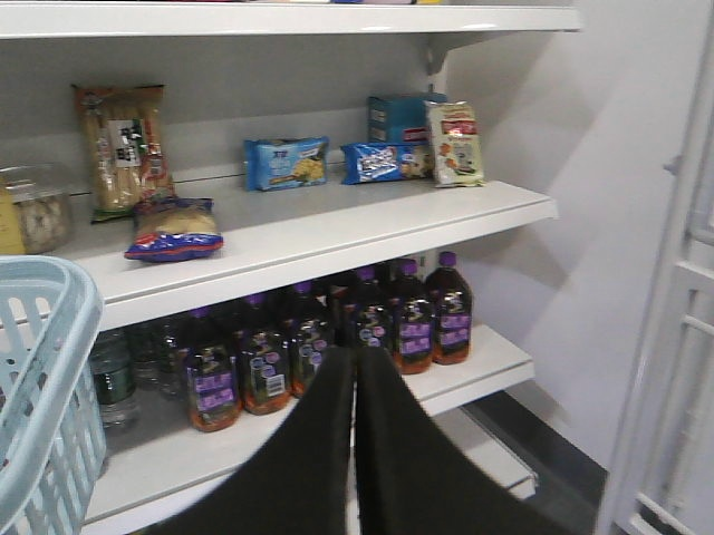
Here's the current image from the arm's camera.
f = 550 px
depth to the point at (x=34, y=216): 70.0 centimetres.
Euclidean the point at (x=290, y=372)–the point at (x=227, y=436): 13.4 centimetres.
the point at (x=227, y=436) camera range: 84.3 centimetres.
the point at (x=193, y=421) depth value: 84.0 centimetres.
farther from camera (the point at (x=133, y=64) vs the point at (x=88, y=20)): The point at (x=133, y=64).
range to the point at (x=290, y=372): 89.9 centimetres.
